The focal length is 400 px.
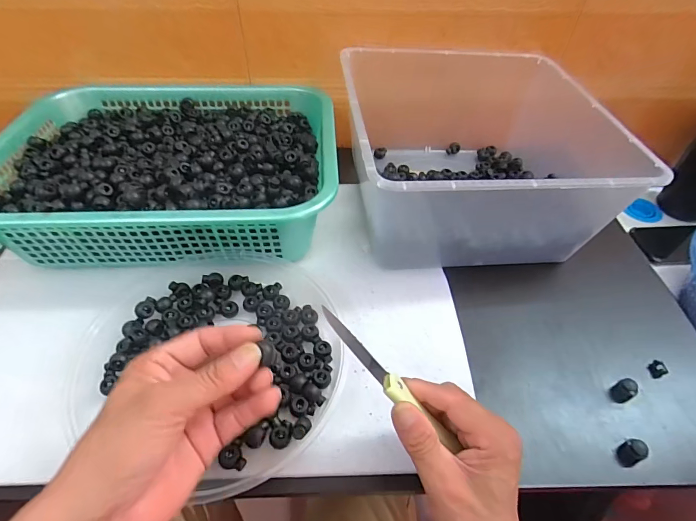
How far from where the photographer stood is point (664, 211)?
2.326ft

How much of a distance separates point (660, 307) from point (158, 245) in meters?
0.542

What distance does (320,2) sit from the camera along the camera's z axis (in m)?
0.512

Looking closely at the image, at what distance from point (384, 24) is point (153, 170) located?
0.353 meters

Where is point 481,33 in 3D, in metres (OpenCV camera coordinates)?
(0.179, -0.304, 0.531)

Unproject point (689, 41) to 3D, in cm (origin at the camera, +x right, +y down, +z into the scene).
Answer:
(50.1, -32.2, 58.0)

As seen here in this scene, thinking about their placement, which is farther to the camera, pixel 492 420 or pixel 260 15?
pixel 260 15

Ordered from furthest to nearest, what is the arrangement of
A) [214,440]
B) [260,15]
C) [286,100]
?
[286,100] > [260,15] > [214,440]

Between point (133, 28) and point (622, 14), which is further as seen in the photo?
point (622, 14)

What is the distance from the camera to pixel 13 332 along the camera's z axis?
16.80 inches

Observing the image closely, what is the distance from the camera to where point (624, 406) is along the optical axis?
1.215 feet

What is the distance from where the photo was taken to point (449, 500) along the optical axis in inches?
9.87

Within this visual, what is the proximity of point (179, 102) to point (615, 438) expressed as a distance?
2.134 ft

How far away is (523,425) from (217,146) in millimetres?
454

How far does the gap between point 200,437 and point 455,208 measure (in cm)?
29.3

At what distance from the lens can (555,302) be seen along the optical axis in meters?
0.449

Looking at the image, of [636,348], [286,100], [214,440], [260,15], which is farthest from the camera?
[286,100]

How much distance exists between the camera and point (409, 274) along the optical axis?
45.7 centimetres

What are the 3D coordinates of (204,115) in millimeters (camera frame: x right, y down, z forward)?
(-202, -204, 558)

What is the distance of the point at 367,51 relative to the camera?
1.721 ft

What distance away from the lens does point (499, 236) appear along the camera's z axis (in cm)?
42.9

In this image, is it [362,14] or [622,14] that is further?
[622,14]

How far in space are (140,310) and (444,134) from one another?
0.492 meters
